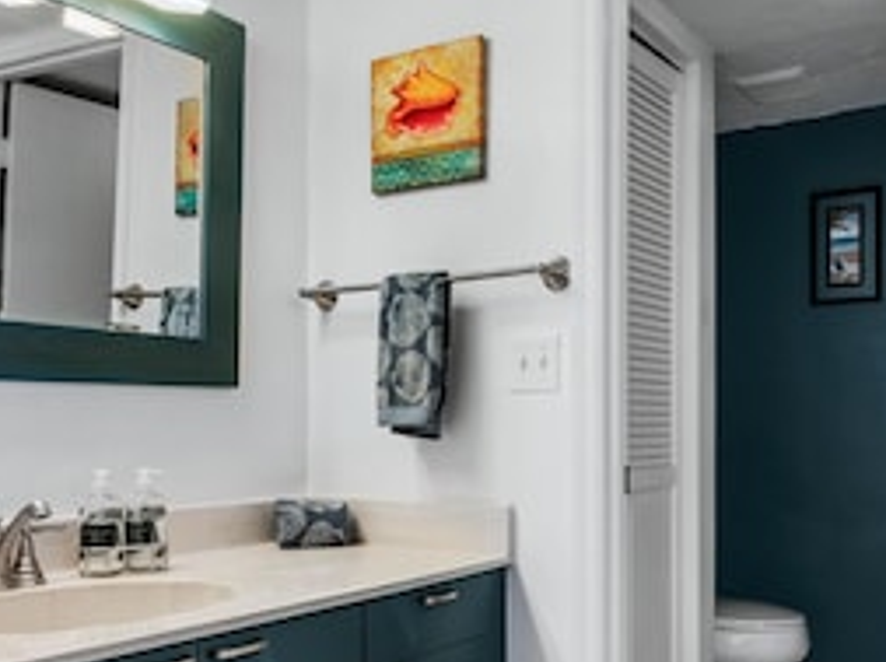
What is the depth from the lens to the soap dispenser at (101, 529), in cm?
180.2
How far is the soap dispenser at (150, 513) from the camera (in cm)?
185.6
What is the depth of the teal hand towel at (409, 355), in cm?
206.6
